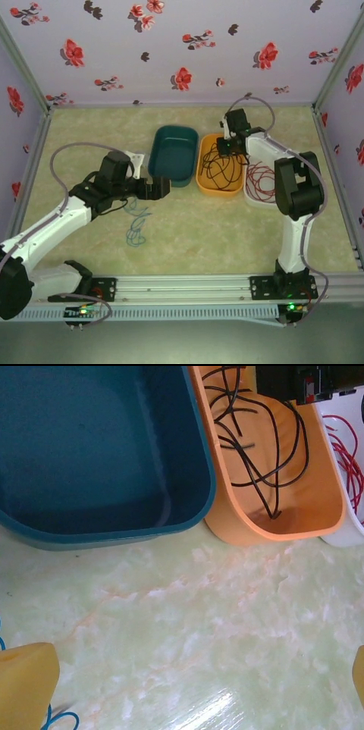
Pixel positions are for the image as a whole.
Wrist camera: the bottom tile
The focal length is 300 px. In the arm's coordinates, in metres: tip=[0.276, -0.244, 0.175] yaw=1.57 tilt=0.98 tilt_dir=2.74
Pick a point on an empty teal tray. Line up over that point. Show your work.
Empty teal tray: pixel (81, 457)
Going straight down, the gripper lands at: (100, 649)
Offset right in the picture: about -0.039 m
Offset up in the picture: about 0.155 m
Picture right, in the arm's axes = (cos(yaw), sin(yaw)) = (cos(1.57), sin(1.57)) = (0.001, 1.000)
Picture up, in the arm's axes = (-sin(yaw), cos(yaw)) = (-1.000, 0.001)
Move = offset right * picture right + offset up * picture up = -0.039 * (0.001, 1.000) + 0.155 * (-1.000, 0.001) = (-0.155, -0.039) m
Target = tip + move = (0.276, -0.244) + (-0.155, -0.039) = (0.121, -0.283) m
Distance to move = sqrt((-0.155)^2 + (-0.039)^2) = 0.160 m
Lined up already (within 0.02 m)? 0.160 >= 0.02, so no
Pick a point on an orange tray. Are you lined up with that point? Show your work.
Orange tray: pixel (315, 511)
Going straight down, the gripper lands at: (100, 649)
Offset right in the picture: about 0.217 m
Offset up in the picture: about 0.160 m
Picture right, in the arm's axes = (cos(yaw), sin(yaw)) = (cos(1.57), sin(1.57)) = (0.001, 1.000)
Picture up, in the arm's axes = (-sin(yaw), cos(yaw)) = (-1.000, 0.001)
Move = offset right * picture right + offset up * picture up = 0.217 * (0.001, 1.000) + 0.160 * (-1.000, 0.001) = (-0.160, 0.217) m
Target = tip + move = (0.276, -0.244) + (-0.160, 0.217) = (0.116, -0.027) m
Distance to move = sqrt((-0.160)^2 + 0.217^2) = 0.270 m
Lined up (within 0.02 m)? 0.270 >= 0.02, so no
